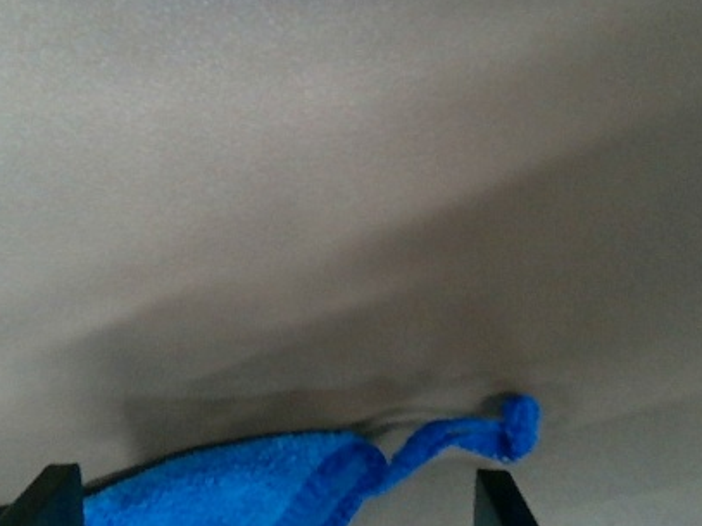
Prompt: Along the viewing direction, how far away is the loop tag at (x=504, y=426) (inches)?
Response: It's roughly 5.7 inches from the lens.

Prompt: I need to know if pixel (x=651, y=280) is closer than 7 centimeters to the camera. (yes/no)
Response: no

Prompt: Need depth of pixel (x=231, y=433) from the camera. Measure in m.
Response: The camera is 0.159 meters from pixel (x=231, y=433).

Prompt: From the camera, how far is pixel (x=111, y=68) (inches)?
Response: The camera is 4.6 inches from pixel (x=111, y=68).

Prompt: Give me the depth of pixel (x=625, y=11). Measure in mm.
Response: About 102 millimeters from the camera.

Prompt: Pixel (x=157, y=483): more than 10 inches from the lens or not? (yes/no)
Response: no

